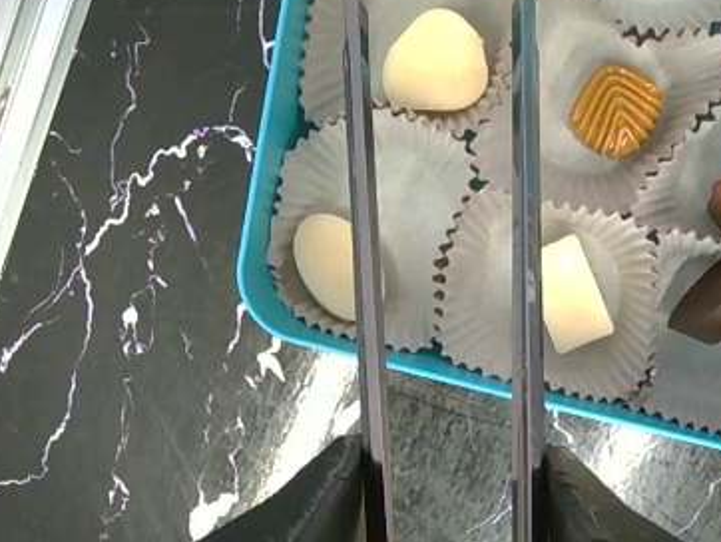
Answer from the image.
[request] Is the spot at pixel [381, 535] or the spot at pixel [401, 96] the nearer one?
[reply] The spot at pixel [381, 535] is in front.
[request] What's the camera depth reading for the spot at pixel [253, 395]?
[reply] 304 millimeters.
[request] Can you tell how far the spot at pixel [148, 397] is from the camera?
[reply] The depth is 314 millimeters.
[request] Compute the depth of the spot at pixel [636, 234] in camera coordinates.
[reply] Around 241 millimeters.
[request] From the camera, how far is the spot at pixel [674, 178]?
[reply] I'd estimate 242 millimeters.
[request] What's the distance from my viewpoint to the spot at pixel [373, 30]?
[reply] I'd estimate 254 millimeters.
